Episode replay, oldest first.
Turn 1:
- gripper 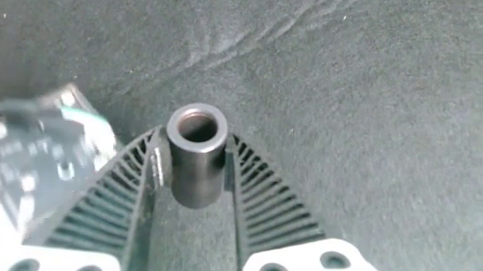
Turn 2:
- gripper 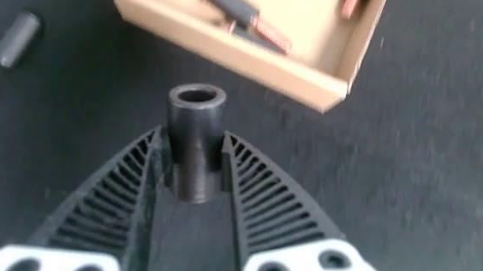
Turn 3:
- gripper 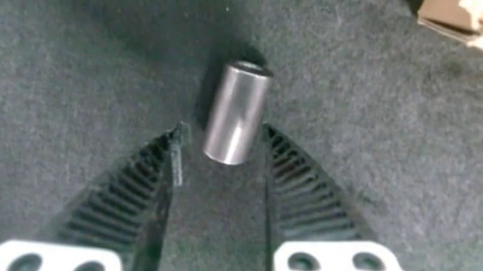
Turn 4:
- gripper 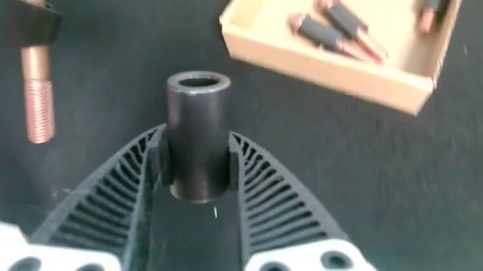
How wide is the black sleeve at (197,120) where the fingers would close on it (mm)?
19
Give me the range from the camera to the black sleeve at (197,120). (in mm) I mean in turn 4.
113
